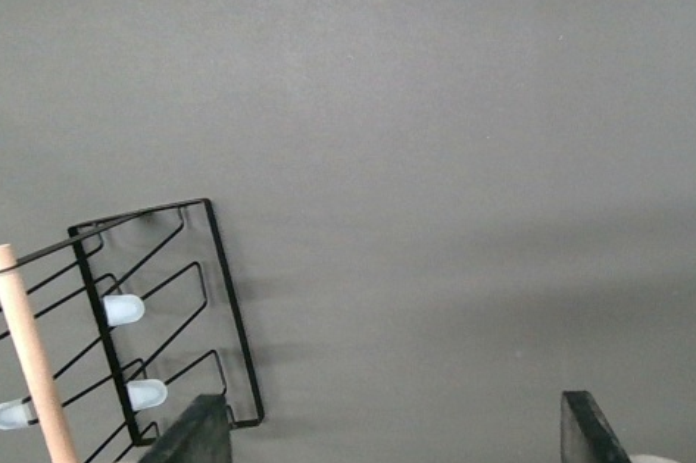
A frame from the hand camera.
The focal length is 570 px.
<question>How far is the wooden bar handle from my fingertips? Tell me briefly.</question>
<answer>24 cm away.</answer>
